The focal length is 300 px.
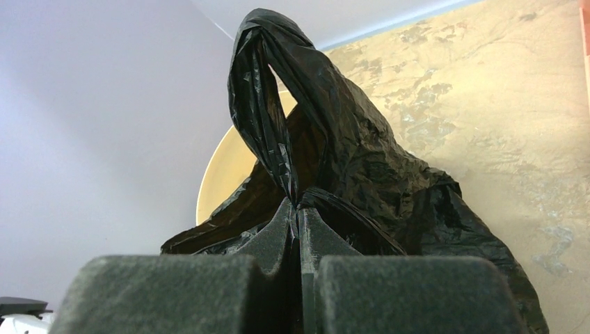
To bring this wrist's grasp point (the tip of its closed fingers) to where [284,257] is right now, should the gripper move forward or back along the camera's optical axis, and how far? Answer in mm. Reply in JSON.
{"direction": "back", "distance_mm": 72}

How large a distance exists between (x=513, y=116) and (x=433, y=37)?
24.6 centimetres

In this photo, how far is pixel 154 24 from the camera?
2.526 feet

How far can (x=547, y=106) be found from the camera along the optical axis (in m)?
0.410

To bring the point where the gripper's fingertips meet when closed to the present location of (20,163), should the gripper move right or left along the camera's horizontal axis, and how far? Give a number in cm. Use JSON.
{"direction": "left", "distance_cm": 56.0}

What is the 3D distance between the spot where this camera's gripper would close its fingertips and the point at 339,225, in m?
0.024

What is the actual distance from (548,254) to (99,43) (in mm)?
912

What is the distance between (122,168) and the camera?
0.730 meters

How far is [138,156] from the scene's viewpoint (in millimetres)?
754

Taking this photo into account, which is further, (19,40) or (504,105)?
(19,40)

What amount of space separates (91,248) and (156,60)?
484mm

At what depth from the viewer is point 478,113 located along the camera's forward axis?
0.471 metres

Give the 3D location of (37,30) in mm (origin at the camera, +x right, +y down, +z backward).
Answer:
(-537, -289, -609)

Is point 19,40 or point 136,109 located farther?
point 136,109

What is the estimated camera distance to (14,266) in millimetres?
598

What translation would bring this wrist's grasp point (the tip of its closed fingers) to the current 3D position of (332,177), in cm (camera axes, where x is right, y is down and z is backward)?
(1.8, -1.3, -1.1)

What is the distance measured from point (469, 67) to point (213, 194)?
0.472 metres

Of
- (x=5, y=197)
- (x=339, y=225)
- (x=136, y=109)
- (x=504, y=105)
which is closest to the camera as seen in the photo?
(x=339, y=225)

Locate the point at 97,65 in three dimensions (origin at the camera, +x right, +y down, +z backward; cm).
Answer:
(-46.5, -24.5, -68.5)

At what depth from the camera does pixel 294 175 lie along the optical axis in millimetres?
135

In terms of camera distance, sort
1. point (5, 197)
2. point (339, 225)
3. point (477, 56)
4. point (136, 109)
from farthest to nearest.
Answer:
point (136, 109), point (5, 197), point (477, 56), point (339, 225)

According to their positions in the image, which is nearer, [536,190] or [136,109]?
[536,190]

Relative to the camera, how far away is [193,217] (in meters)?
0.862

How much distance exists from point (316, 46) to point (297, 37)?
775 millimetres

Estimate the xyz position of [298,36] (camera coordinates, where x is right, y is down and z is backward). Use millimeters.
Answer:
(-1, -61, -135)

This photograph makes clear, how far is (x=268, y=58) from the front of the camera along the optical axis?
0.126 m

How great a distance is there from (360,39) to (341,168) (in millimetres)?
667
